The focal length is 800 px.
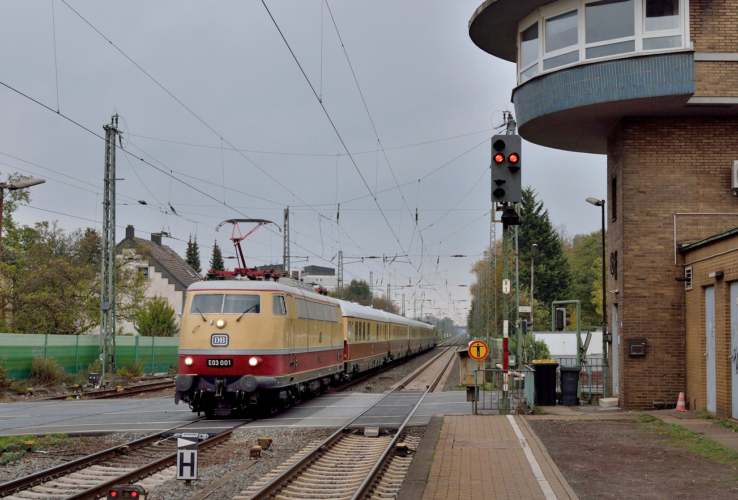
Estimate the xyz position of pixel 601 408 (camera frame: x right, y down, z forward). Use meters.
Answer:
(5.44, 3.71, 18.89)

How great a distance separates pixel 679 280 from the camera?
18.1 m

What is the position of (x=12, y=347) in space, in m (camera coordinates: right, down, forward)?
(-12.65, 3.47, 28.45)

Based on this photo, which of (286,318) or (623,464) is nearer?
(623,464)

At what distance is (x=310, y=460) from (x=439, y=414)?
652 centimetres

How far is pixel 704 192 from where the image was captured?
59.3 feet

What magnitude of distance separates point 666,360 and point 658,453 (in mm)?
6420

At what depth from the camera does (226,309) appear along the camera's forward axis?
1792 centimetres

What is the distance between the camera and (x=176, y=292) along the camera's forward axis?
6459 centimetres

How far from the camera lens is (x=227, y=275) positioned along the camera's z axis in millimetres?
19585

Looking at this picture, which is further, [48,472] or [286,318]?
[286,318]

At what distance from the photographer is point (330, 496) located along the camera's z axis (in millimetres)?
10021

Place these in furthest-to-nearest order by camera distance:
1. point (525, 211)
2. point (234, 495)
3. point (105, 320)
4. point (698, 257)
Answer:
point (525, 211)
point (105, 320)
point (698, 257)
point (234, 495)

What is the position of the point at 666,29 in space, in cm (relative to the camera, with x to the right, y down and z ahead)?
(640, -474, 1720)

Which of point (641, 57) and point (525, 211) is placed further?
point (525, 211)

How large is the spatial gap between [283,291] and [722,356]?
9.41 metres

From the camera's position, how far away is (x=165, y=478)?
1102 cm

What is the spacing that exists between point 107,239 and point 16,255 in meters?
19.0

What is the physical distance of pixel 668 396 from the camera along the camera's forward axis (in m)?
18.0

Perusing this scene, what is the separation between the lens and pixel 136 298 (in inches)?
1726

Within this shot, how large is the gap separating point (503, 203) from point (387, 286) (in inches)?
2426

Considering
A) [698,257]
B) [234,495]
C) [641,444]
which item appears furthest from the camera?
[698,257]

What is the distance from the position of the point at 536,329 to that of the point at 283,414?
48.3 metres
